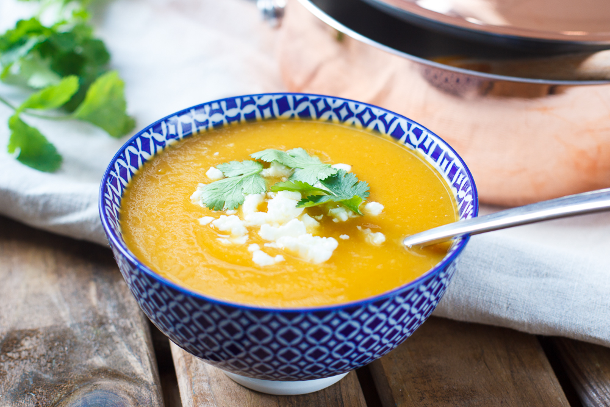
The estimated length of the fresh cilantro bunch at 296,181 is 3 inches.
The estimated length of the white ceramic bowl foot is 2 inches.
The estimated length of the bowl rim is 5 inches.
